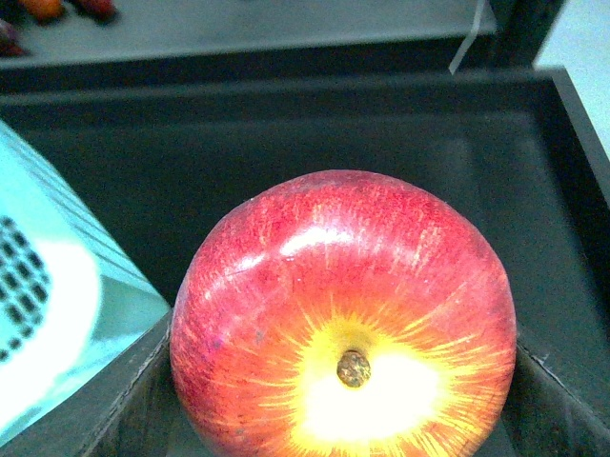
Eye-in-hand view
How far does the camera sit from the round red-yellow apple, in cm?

6.6cm.

